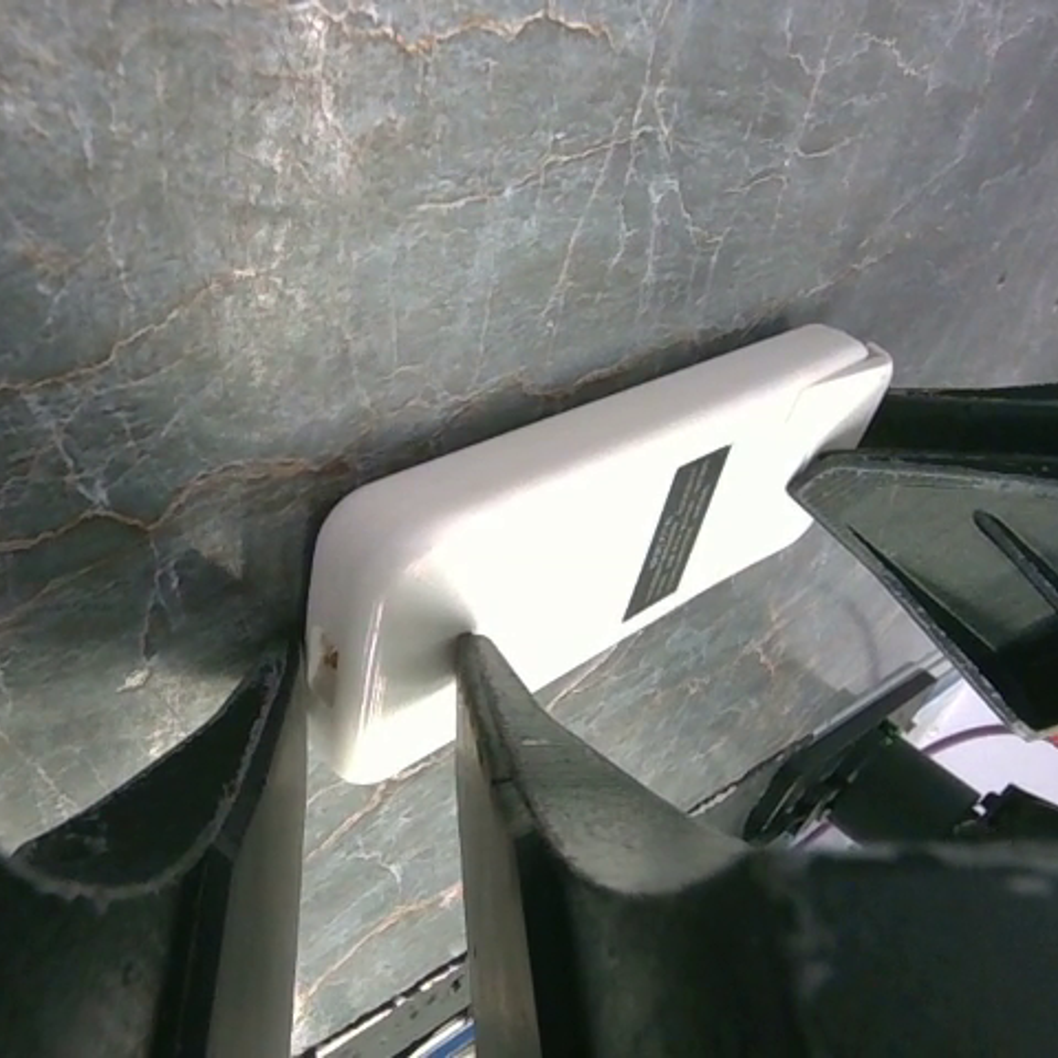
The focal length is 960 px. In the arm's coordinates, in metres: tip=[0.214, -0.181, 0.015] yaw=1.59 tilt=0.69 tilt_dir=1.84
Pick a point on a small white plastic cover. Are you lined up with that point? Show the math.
Small white plastic cover: at (538, 541)
Spot straight below the gripper: (382, 651)
Error right in the picture ≈ 0.025 m
Error up in the picture ≈ 0.015 m
Picture right, in the arm's axes = (cos(yaw), sin(yaw)) = (cos(1.59), sin(1.59)) = (-0.019, 1.000)
Picture up, in the arm's axes = (-sin(yaw), cos(yaw)) = (-1.000, -0.019)
Move = error right · picture right + error up · picture up = 0.025 · (-0.019, 1.000) + 0.015 · (-1.000, -0.019) = (-0.015, 0.025) m
Goal = tip + move = (0.214, -0.181) + (-0.015, 0.025) = (0.199, -0.156) m
Length of the move = √((-0.015)² + 0.025²) = 0.029 m
Lined up (within 0.02 m)? 0.029 ≥ 0.02, so no
